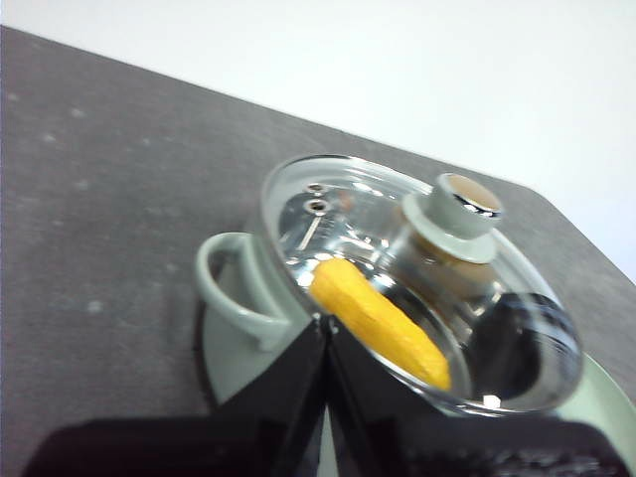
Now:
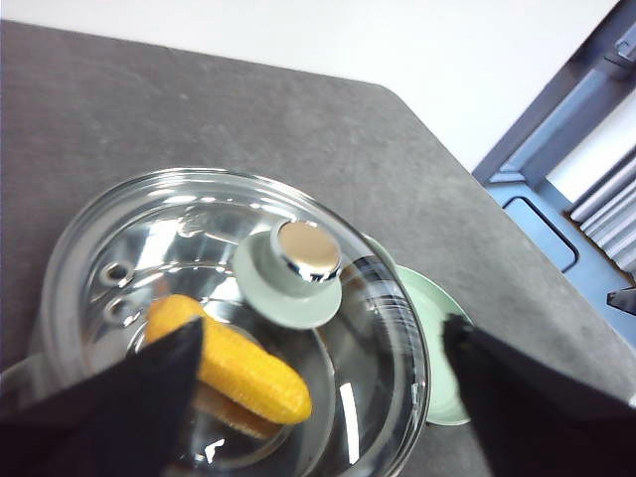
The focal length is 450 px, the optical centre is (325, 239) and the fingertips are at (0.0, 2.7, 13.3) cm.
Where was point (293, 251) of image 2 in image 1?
[462, 191]
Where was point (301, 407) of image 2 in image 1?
[440, 376]
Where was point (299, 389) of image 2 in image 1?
[438, 357]
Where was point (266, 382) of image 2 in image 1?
[408, 340]
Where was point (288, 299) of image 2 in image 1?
[448, 235]
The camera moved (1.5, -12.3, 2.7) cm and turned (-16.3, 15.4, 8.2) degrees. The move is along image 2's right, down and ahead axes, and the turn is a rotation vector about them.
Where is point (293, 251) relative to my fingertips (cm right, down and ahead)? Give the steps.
Match in image 1: (462, 191)
Lens distortion: small
Corrected for the turn = (462, 191) rotated by (16.3, -15.4, -8.2) degrees = (324, 47)
Parallax in y = 47 - 251 = -204 px
Pixels from centre = 47 - 239 = -192 px
Depth = (focal length * move down - pixels from centre * move ahead) / parallax = (450 * (-12.3) - (-192) * 2.7) / (-204) = (-5535 - (-518.4)) / (-204) = -5016.6 / (-204) = 24.6 cm
Right of the camera = (x - centre x) * depth / focal length = (293 - 325) * 24.6 / 450 = -1.7 cm
Down from the camera = (y - centre y) * depth / focal length = (251 - 239) * 24.6 / 450 = 0.7 cm
From the fingertips = (right, down, depth) - fingertips = (-1.7, 0.7, 24.6) - (0.0, 2.7, 13.3) = (-1.7, -2.0, 11.3) cm
Between the fingers? no
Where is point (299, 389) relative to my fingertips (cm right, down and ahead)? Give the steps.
Match in image 1: (438, 357)
Lens distortion: small
Corrected for the turn = (438, 357) rotated by (16.3, -15.4, -8.2) degrees = (319, 217)
Parallax in y = 217 - 389 = -172 px
Pixels from centre = 217 - 239 = -22 px
Depth = (focal length * move down - pixels from centre * move ahead) / parallax = (450 * (-12.3) - (-22) * 2.7) / (-172) = (-5535 - (-59.4)) / (-172) = -5475.6 / (-172) = 31.8 cm
Right of the camera = (x - centre x) * depth / focal length = (299 - 325) * 31.8 / 450 = -1.8 cm
Down from the camera = (y - centre y) * depth / focal length = (389 - 239) * 31.8 / 450 = 10.6 cm
From the fingertips = (right, down, depth) - fingertips = (-1.8, 10.6, 31.8) - (0.0, 2.7, 13.3) = (-1.8, 7.9, 18.5) cm
Between the fingers? no
